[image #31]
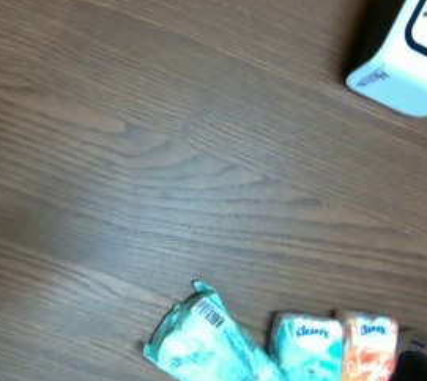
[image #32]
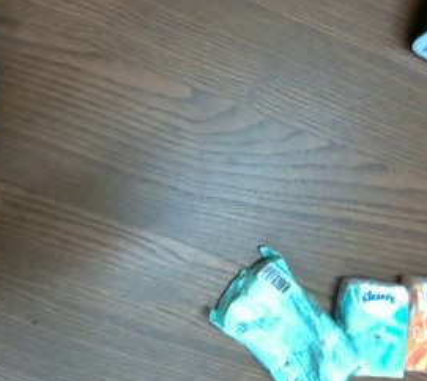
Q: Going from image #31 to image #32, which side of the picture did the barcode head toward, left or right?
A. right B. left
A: A
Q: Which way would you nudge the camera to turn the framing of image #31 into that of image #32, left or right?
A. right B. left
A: B
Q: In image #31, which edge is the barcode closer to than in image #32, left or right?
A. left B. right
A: A
